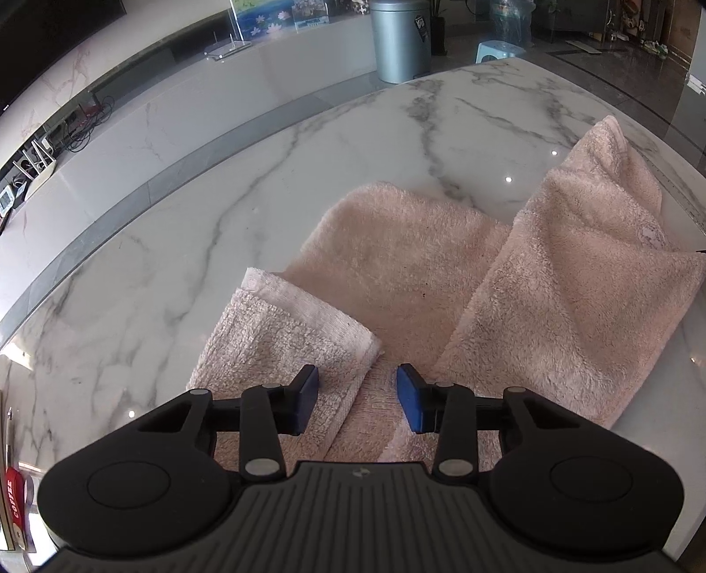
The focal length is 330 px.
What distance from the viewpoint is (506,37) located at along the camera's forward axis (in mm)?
1411

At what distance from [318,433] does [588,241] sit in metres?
0.208

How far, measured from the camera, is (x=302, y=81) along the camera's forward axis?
1.143 meters

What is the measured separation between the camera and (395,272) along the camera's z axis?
199 mm

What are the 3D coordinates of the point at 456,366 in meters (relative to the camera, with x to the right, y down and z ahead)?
(0.049, 0.036, 0.157)

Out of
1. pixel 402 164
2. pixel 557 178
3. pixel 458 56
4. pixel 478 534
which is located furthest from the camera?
pixel 458 56

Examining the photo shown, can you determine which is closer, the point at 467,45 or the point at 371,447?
the point at 371,447

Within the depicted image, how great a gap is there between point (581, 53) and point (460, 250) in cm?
255.9

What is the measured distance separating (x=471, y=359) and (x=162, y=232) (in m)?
0.303

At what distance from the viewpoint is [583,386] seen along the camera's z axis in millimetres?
144

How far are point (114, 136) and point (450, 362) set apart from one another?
1.313 metres

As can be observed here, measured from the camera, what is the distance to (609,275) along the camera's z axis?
0.165 meters

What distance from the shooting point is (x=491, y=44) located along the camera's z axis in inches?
43.08

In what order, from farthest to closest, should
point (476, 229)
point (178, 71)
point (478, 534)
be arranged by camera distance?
point (178, 71)
point (476, 229)
point (478, 534)

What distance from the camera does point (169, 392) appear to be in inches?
7.89

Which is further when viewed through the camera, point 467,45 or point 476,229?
point 467,45

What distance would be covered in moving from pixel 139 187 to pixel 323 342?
1317mm

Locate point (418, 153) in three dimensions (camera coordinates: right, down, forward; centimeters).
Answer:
(5.7, -13.5, 29.5)

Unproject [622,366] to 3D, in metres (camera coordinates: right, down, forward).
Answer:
(0.156, 0.043, 0.145)

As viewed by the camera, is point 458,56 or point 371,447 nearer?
point 371,447

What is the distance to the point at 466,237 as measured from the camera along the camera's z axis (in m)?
0.204

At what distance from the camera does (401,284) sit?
194 mm

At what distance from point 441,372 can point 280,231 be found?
173 mm
